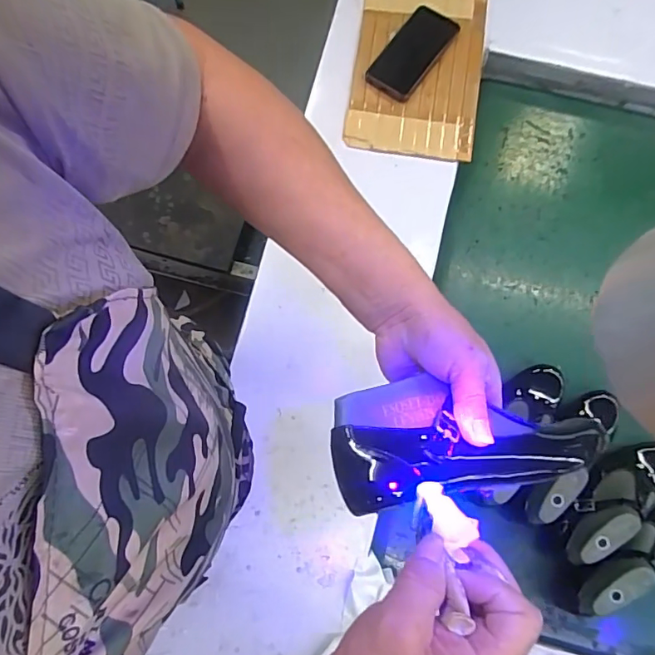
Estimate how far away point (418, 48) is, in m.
0.78
